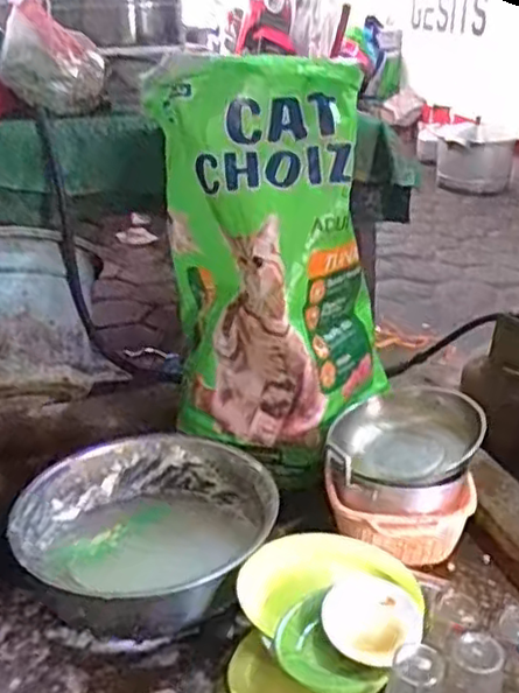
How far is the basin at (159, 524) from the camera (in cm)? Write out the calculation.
Endpoints: (6, 525), (274, 525)
Physical size ≈ 40.6 cm
Apparent size = 274 − 6 = 268 px
Focal length ≈ 770 px
Depth = focal length × physical size ÷ apparent size = 770 × 40.6 ÷ 268 = 116.6 cm
